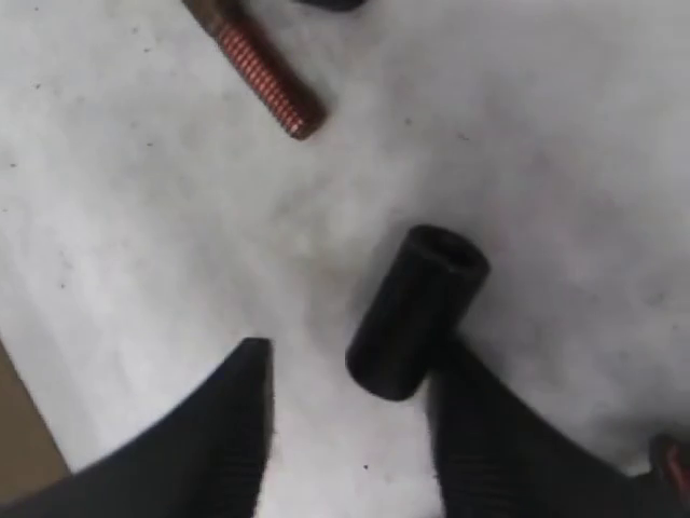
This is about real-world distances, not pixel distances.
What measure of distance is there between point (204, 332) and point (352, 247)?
0.166ft

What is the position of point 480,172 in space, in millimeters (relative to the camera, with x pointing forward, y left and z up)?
(102, -26, 12)

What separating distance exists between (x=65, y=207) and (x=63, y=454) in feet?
0.290

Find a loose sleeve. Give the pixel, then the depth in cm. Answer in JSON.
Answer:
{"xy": [419, 309], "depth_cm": 9.8}

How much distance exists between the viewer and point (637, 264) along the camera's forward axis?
95 mm

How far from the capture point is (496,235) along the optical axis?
10.4 centimetres

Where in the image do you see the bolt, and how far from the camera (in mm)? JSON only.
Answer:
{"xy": [264, 81], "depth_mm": 109}

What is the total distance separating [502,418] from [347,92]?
6.7 centimetres

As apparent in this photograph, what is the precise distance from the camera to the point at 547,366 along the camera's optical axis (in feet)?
0.349

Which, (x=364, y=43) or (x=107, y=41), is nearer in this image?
(x=364, y=43)

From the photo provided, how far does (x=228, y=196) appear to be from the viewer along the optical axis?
12.6 centimetres

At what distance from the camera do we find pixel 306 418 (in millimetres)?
134

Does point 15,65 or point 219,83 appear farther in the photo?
point 15,65

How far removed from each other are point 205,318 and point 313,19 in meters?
0.078

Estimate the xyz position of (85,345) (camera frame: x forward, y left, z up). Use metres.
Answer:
(0.160, 0.078, -0.033)

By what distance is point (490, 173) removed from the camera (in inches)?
3.98

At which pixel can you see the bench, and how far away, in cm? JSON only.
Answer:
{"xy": [539, 162], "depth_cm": 9.7}

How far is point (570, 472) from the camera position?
7.0 cm

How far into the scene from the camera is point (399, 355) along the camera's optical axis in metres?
0.103
